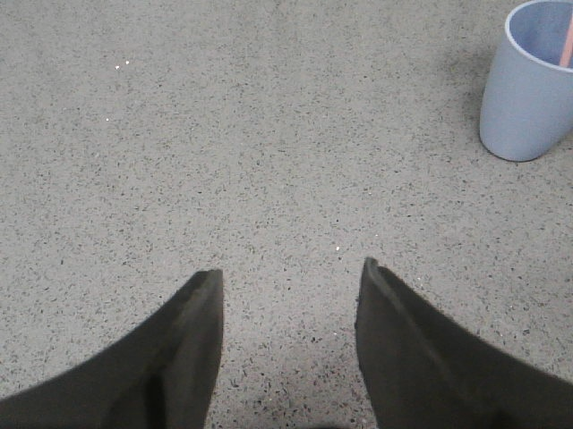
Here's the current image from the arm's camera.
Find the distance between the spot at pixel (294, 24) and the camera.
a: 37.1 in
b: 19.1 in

b

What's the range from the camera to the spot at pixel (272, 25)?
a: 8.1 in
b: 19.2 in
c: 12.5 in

b

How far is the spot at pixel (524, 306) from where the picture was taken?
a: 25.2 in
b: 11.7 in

b

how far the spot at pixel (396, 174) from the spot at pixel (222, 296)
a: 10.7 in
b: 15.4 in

a

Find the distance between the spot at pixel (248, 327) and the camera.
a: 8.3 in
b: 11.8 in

b

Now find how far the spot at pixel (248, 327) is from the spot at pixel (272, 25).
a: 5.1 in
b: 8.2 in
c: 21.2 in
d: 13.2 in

d

